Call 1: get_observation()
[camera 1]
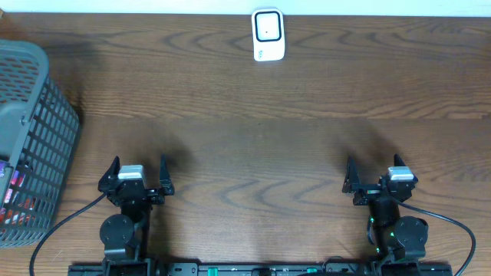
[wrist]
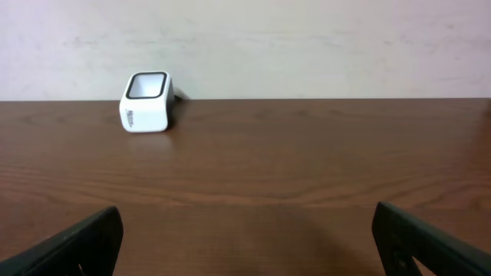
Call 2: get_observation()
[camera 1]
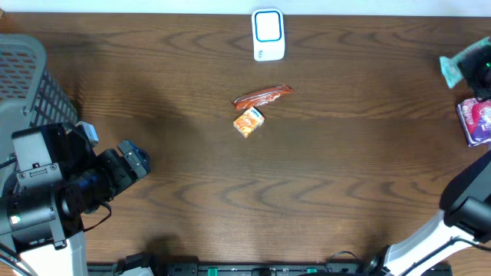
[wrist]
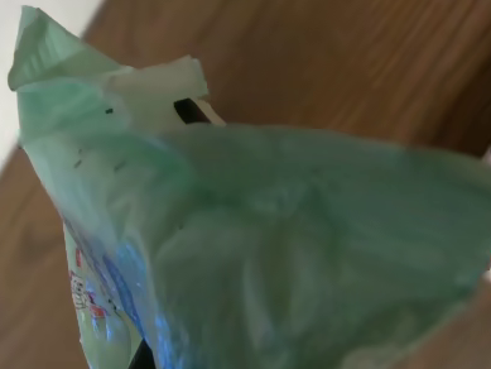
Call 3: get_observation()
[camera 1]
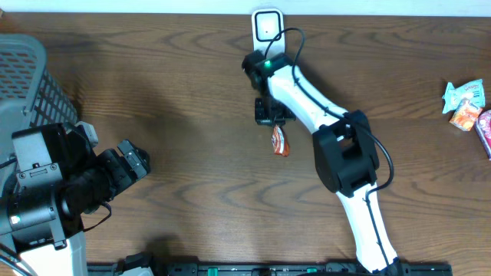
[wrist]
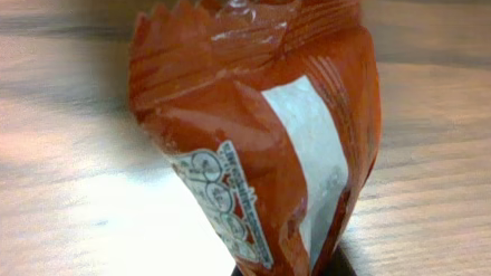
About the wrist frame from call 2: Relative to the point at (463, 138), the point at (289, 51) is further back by 39 millimeters.
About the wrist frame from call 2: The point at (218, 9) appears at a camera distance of 293 millimeters.
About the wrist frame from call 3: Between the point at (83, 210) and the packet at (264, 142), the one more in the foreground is the packet at (264, 142).
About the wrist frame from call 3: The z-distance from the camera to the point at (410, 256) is 115 millimeters.
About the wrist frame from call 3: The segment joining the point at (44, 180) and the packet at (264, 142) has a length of 61 millimeters.
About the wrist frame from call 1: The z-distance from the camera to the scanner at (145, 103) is 454 millimeters.
